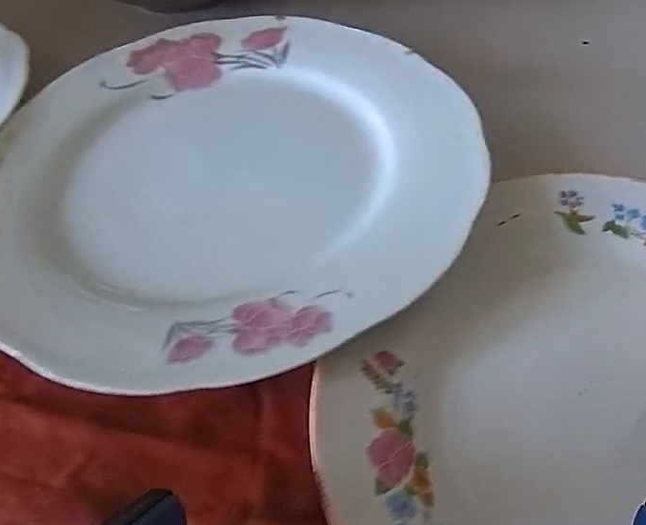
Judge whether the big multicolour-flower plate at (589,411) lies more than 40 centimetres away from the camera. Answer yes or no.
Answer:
No
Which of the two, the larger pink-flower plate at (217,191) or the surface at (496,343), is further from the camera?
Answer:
The larger pink-flower plate at (217,191) is the more distant one.
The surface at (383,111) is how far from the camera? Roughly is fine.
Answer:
Looks like 25 centimetres.
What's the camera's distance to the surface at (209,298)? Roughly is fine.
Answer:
It's 20 centimetres away.
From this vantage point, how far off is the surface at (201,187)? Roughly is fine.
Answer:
I'd estimate 24 centimetres.
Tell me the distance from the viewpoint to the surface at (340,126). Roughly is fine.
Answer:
Roughly 25 centimetres.
